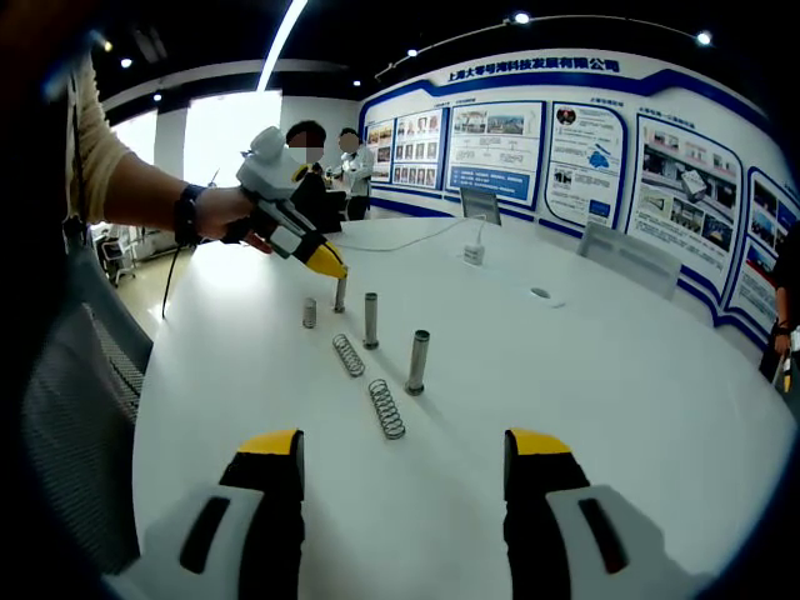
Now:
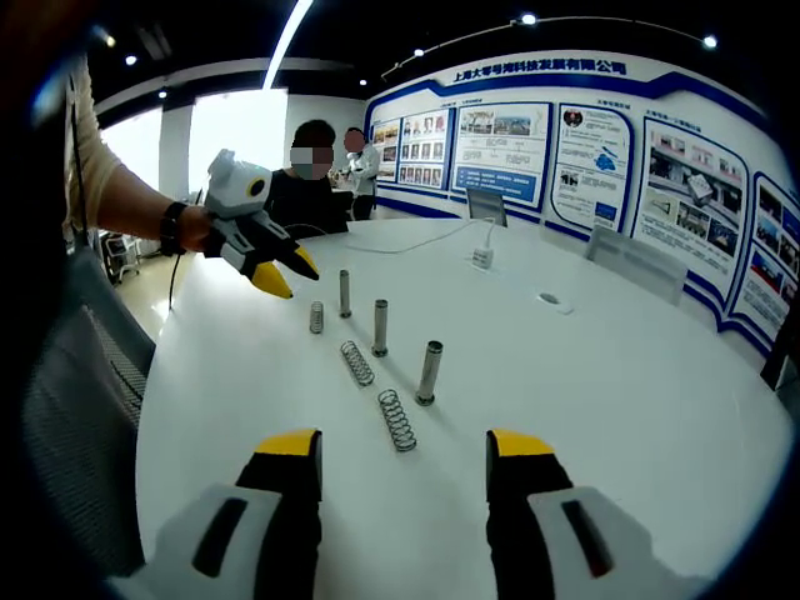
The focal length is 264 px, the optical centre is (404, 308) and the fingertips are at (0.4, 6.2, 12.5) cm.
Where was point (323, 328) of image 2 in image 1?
[316, 323]
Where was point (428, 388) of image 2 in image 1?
[417, 377]
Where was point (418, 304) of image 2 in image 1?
[410, 299]
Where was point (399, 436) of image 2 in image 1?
[388, 424]
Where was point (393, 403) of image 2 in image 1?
[382, 392]
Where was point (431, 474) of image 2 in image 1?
[421, 463]
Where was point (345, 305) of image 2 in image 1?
[339, 301]
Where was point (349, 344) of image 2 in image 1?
[340, 337]
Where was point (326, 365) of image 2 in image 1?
[319, 358]
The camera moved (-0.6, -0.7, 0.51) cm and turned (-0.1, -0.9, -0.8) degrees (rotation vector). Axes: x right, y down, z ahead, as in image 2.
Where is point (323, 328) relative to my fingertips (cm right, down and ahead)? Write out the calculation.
In image 1: (316, 323)
Lens distortion: small
With the camera's turn undone = (316, 323) rotated by (0.1, 0.9, 0.8) degrees = (320, 321)
Shift in y = 321 - 328 = -7 px, too small to triangulate
Depth: about 29.3 cm
Right of the camera: about -9.3 cm
Down from the camera: about 2.3 cm
Offset = (right, down, depth) - fingertips = (-9.3, 2.3, 29.3) - (0.4, 6.2, 12.5) = (-9.7, -3.9, 16.8) cm
Would closing now pinch that exact spot? no
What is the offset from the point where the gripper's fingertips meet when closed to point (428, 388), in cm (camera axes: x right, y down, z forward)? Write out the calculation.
In image 1: (417, 377)
Lens distortion: too large to triangulate
Depth: about 20.1 cm
Right of the camera: about 1.9 cm
Down from the camera: about 6.3 cm
Offset = (right, down, depth) - fingertips = (1.9, 6.3, 20.1) - (0.4, 6.2, 12.5) = (1.5, 0.1, 7.6) cm
Would closing now pinch that exact spot? no
